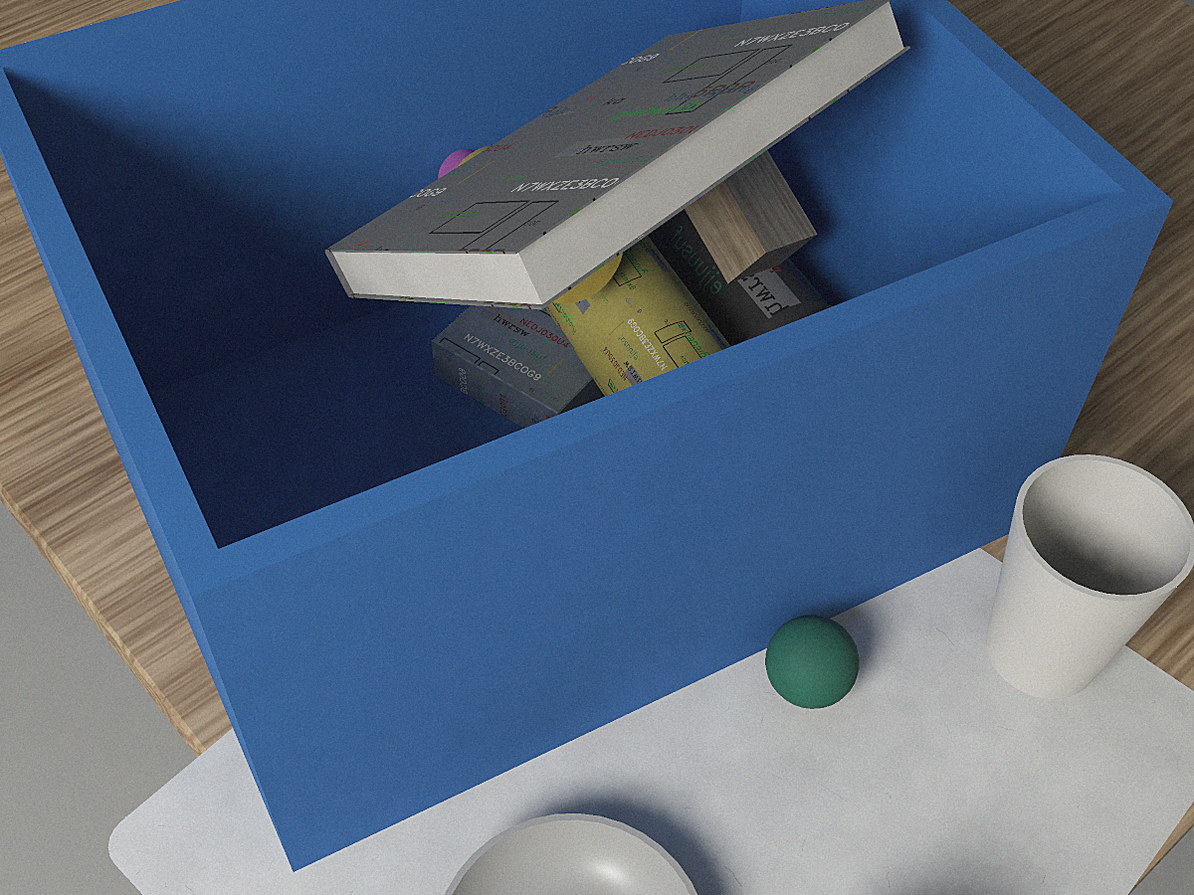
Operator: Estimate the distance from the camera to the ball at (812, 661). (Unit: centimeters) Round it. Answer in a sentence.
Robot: Looking through the camera, the ball at (812, 661) is about 65 centimetres away.
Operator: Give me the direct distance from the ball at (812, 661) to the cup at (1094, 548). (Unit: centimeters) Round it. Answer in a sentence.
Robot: The segment joining the ball at (812, 661) and the cup at (1094, 548) has a length of 15 centimetres.
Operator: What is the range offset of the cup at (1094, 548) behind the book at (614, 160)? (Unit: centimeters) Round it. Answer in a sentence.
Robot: The difference in camera distance, the cup at (1094, 548) minus the book at (614, 160), is 11 centimetres.
